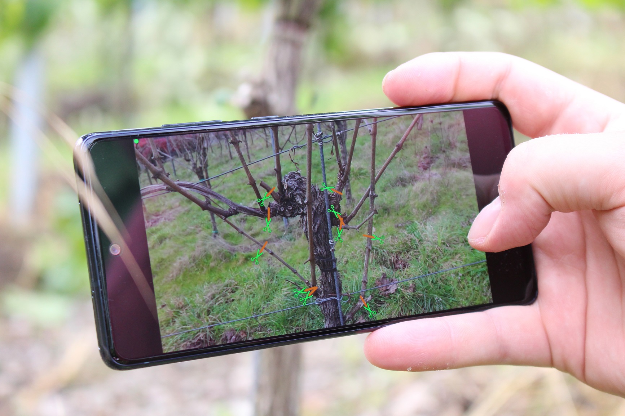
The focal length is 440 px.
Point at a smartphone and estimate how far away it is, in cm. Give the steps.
Position in the image: (292, 229)
Opposite edges: (88, 254), (495, 195)
Apparent span = √((495 - 88)² + (254 - 195)²) = 411 px
Actual span ≈ 14.6 cm
Distance = focal length · actual span / apparent span = 440 · 14.6 / 411 = 15.6 cm
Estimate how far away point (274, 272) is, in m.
0.157
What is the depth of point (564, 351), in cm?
16.4
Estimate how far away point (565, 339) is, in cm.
16.4
